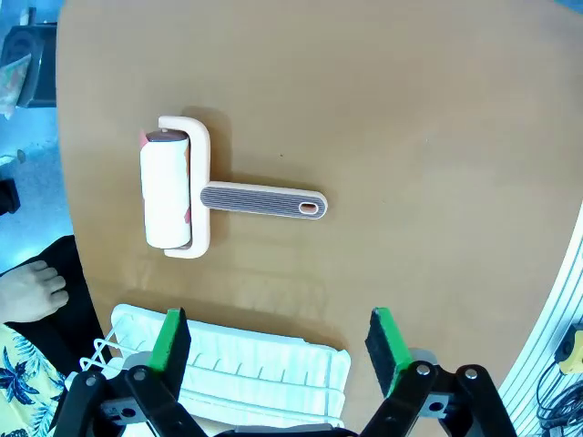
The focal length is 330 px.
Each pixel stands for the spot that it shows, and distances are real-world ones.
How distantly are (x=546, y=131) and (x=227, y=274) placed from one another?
364 mm

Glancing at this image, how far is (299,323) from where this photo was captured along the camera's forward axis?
1.213ft

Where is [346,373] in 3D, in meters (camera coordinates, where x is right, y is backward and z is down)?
(0.067, -0.374, 0.182)

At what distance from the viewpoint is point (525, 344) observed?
338mm

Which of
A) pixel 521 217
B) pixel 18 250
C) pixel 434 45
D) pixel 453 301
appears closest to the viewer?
pixel 434 45

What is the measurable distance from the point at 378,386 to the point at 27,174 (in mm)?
1639

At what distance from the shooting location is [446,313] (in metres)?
0.334

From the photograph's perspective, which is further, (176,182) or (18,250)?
(18,250)

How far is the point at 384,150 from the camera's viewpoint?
0.277 metres

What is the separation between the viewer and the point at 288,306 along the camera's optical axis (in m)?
0.361

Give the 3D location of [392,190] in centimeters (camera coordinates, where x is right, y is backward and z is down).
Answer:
(9.1, -29.1, -3.2)

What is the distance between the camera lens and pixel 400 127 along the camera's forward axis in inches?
10.47

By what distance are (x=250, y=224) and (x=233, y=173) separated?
0.054m

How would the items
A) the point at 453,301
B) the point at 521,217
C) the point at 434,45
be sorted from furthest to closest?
the point at 453,301 → the point at 521,217 → the point at 434,45

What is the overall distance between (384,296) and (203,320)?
0.221 metres

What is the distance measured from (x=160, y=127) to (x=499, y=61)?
0.314 metres

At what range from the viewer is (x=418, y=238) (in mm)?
305

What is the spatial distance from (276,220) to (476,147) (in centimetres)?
20.3

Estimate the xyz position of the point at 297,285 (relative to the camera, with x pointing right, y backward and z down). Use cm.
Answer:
(0.6, -34.8, 6.4)

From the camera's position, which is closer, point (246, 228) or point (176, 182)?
point (176, 182)

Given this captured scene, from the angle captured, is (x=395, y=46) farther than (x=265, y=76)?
No

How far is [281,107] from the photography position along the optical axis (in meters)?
0.276

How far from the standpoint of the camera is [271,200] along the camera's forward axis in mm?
288
